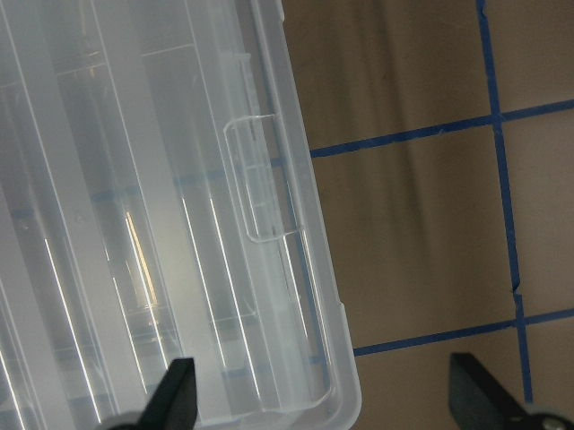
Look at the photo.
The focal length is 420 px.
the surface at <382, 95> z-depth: 46 cm
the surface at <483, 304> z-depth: 49 cm
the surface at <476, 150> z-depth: 46 cm
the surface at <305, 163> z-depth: 31 cm
